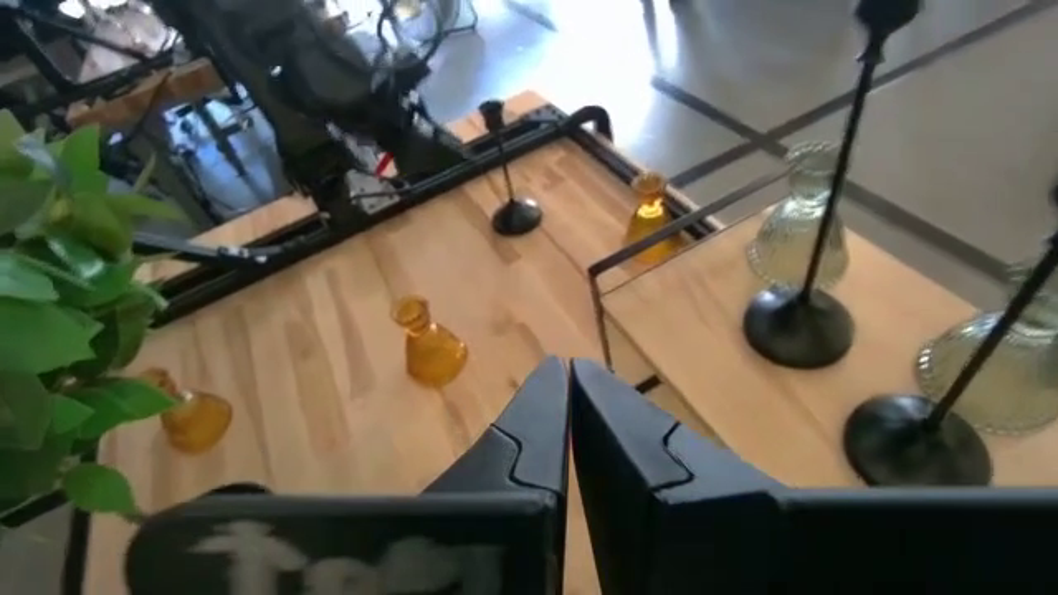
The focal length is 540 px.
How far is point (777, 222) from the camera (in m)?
0.386
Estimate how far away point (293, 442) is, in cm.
56.3
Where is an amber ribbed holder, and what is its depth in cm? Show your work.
Pixel: (435, 349)
Edge pixels: (392, 308), (453, 378)
Span in pixels = √((453 − 392)² + (378 − 308)²) = 93 px
True span ≈ 9.9 cm
Depth = focal length × true span ÷ span in pixels = 540 × 9.9 ÷ 93 = 57.5 cm
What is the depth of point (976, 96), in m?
1.982
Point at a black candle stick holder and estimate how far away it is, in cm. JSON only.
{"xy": [799, 324], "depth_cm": 34.5}
